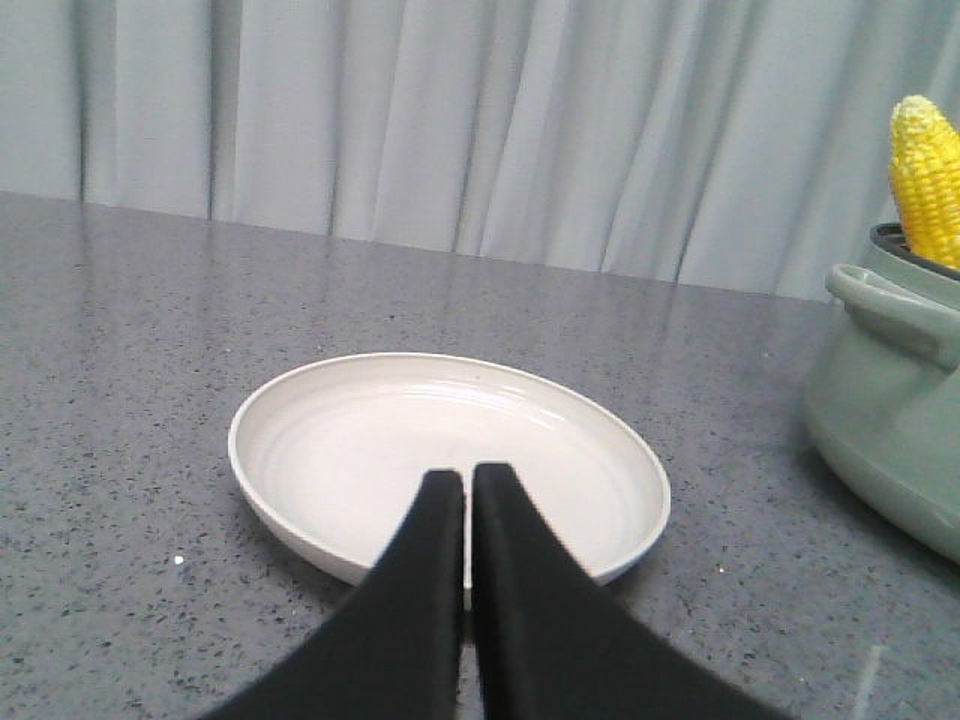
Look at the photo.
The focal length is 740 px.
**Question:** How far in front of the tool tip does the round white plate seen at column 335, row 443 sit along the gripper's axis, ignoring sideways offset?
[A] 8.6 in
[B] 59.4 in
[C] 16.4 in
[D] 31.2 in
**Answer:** A

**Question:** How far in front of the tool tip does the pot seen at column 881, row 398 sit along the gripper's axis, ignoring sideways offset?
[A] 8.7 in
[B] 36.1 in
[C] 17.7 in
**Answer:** A

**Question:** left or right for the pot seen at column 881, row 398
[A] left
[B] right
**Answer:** B

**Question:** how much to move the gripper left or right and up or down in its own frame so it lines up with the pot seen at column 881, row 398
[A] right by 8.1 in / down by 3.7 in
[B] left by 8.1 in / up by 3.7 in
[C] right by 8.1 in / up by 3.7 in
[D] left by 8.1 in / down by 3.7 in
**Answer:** A

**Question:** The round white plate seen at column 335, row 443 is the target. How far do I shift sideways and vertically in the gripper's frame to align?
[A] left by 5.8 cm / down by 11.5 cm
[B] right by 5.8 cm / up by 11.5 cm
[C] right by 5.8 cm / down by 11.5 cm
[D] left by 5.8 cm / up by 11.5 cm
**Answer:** A

